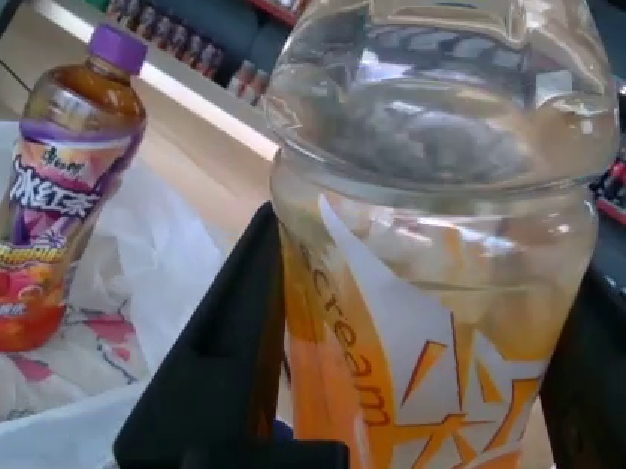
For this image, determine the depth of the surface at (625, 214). It's 1720 mm away.
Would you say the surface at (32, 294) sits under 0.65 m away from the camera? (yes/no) Yes
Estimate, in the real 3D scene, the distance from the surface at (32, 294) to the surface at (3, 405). My estimate is 69 mm.
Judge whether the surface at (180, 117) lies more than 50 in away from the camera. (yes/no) No
